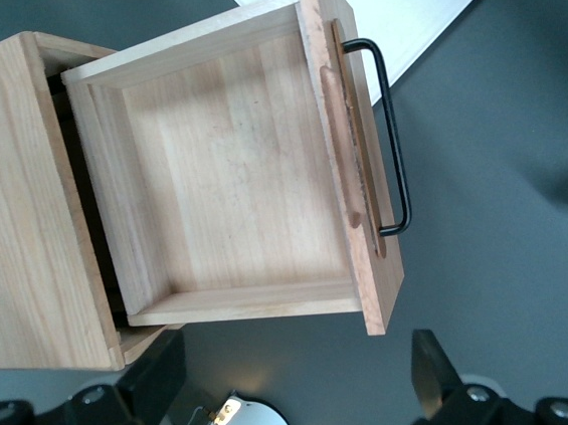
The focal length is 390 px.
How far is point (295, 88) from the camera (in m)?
0.418
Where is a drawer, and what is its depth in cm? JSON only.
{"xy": [227, 129], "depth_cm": 44.9}
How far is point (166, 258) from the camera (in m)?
0.502
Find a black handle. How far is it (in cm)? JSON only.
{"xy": [361, 43], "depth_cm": 32.3}
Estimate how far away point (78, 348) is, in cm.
40.3
